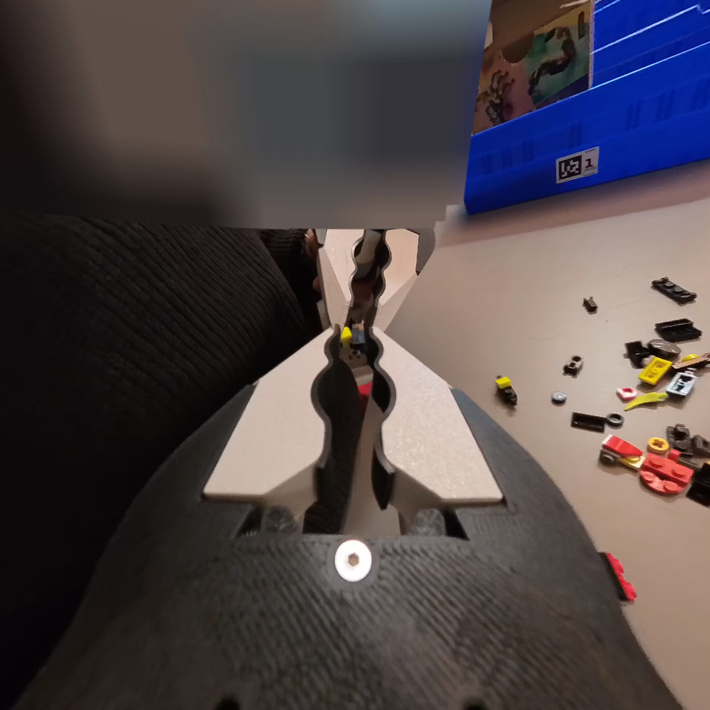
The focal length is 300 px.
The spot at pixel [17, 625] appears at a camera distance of 107 millimetres.
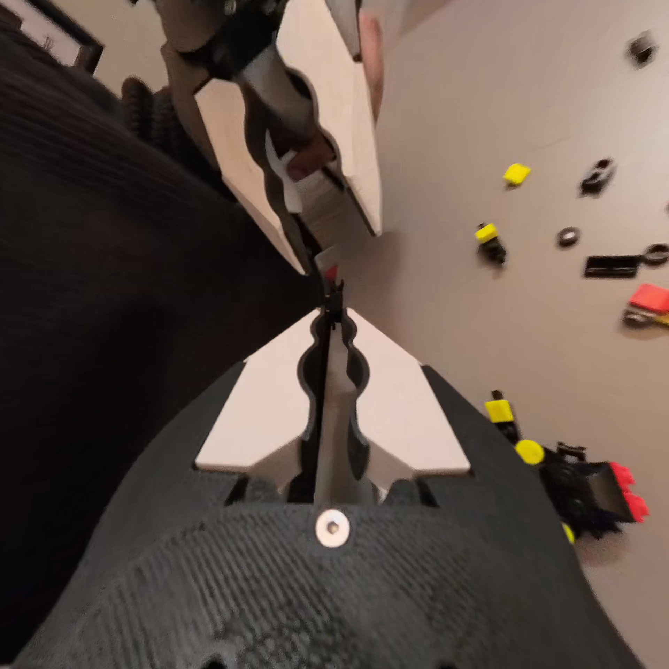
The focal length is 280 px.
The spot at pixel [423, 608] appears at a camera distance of 41 millimetres.
